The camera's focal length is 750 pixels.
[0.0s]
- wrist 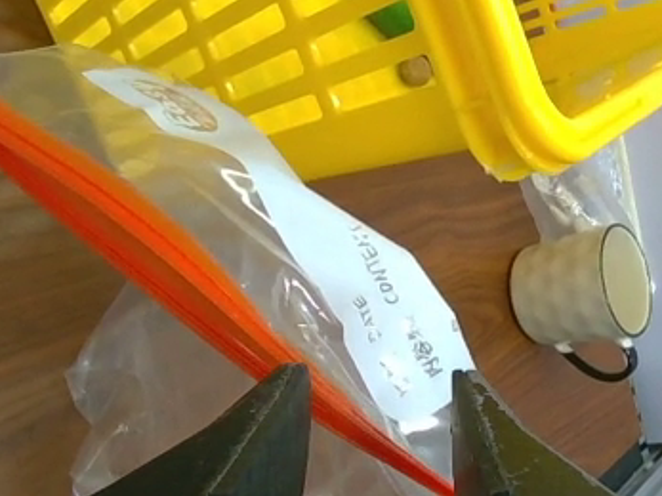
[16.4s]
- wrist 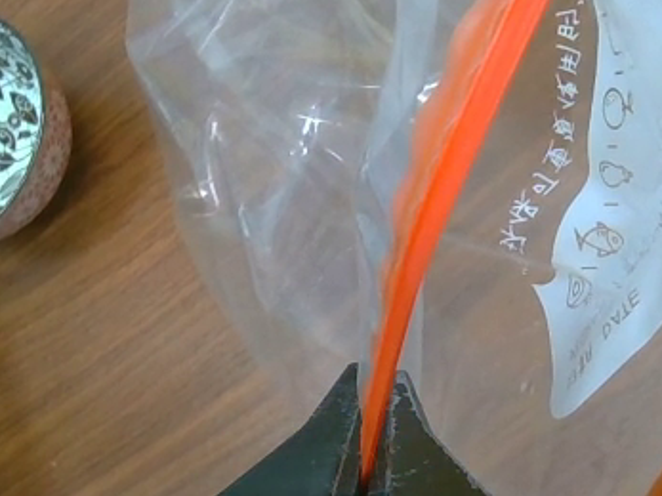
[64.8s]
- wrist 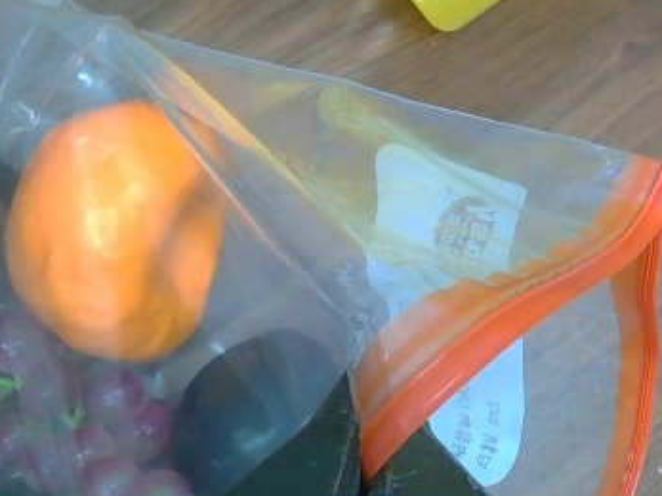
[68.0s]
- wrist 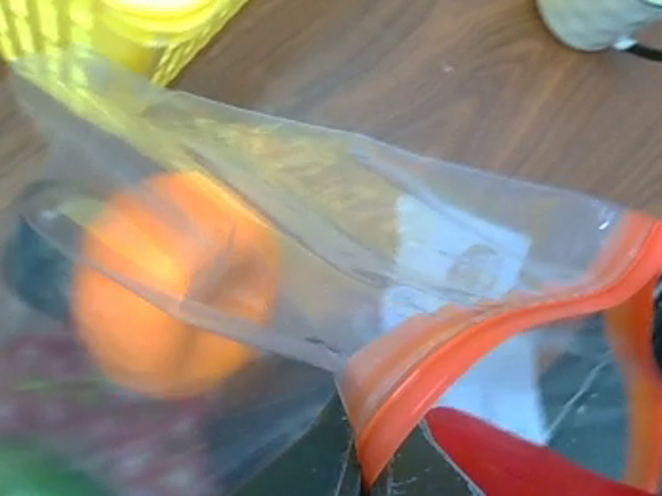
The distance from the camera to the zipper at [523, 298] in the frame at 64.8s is 118mm.
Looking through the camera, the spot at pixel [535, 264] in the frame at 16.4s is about 315mm away.
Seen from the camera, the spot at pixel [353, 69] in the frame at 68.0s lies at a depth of 502mm.
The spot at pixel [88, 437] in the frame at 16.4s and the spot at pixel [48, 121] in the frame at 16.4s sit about 151mm from each other.
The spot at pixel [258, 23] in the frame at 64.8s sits 320mm from the camera.
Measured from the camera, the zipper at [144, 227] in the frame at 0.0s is 174mm away.
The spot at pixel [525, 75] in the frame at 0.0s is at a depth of 181mm.
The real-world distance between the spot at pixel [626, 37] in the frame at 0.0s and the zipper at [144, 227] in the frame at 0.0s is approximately 470mm.
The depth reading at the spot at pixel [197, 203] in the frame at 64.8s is 246mm.
